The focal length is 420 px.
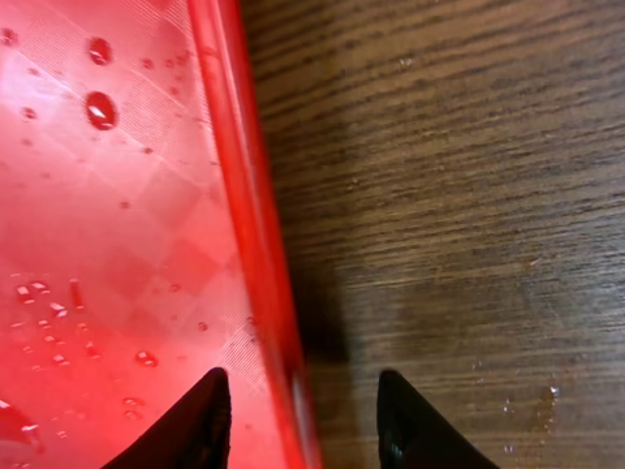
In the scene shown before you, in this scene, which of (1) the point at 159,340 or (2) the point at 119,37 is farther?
(1) the point at 159,340

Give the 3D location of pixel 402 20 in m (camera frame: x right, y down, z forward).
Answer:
(0.016, -0.039, 0.077)

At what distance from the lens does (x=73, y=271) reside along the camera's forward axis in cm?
10.6

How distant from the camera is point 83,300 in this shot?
0.357 ft

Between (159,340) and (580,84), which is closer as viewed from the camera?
(580,84)

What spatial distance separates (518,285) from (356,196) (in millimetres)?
40

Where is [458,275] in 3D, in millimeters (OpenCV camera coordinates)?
(32, 9, 93)

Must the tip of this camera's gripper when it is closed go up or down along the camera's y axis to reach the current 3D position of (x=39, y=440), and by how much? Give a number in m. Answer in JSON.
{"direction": "down", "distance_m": 0.032}

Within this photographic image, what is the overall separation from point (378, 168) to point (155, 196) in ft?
0.16

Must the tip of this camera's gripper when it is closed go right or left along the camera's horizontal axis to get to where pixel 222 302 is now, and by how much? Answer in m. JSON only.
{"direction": "left", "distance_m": 0.020}

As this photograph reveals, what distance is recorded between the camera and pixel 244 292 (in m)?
0.10

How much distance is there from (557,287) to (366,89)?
0.06 m

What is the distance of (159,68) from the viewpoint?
0.08 metres

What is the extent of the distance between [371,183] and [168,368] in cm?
7.4

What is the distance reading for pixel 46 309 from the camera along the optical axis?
0.11m

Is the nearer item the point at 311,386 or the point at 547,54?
the point at 547,54

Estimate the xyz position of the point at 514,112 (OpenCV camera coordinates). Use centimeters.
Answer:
(3.8, -2.3, 8.0)

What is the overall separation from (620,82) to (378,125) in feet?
0.14

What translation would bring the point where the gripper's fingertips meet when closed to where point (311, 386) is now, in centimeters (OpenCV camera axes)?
(0.2, 0.5, 1.5)

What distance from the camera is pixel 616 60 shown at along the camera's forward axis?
0.243 feet

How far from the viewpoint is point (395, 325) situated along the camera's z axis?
10.0 cm

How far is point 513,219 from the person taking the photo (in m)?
0.09

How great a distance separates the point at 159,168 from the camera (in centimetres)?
9.2

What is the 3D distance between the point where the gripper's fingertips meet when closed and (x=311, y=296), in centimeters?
2.1

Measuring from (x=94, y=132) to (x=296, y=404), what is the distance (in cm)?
8.2
